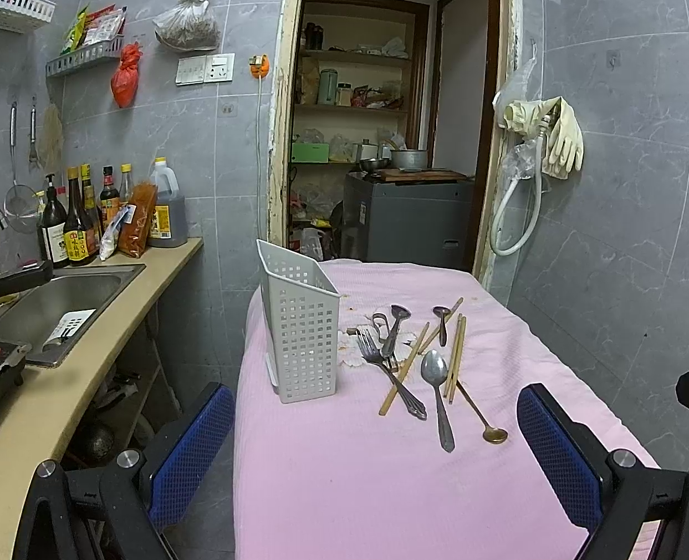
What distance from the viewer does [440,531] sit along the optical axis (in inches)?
9.01

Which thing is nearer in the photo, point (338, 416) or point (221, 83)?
point (338, 416)

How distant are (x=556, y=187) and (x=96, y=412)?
1.494m

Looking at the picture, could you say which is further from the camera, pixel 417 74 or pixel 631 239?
pixel 417 74

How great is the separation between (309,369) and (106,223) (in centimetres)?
86.6

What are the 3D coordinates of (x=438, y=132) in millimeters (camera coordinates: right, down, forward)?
(550, -897, 1878)

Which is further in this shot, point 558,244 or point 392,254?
point 392,254

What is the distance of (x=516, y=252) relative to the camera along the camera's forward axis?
42.99 inches

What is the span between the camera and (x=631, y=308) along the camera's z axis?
0.608 metres

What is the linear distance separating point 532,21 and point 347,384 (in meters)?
1.242

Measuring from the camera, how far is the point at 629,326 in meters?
0.609

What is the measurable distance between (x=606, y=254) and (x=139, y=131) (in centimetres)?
134.7

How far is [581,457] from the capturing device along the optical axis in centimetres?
6.1

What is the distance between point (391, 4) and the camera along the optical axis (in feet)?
5.555

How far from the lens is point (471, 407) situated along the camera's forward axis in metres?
0.381

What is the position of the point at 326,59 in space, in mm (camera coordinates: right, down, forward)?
(-153, -1447, 1903)

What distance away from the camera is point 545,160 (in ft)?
2.648

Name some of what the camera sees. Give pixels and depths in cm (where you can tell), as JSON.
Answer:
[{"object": "counter", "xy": [49, 424]}, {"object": "bronze long-handled spoon", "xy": [484, 421], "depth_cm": 35.4}, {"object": "large steel spoon", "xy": [437, 396], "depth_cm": 40.0}, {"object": "open doorway", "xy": [387, 125], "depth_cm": 216.1}, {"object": "white perforated utensil holder", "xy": [301, 332], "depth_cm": 35.3}, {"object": "fork", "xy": [382, 366], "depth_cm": 45.7}]
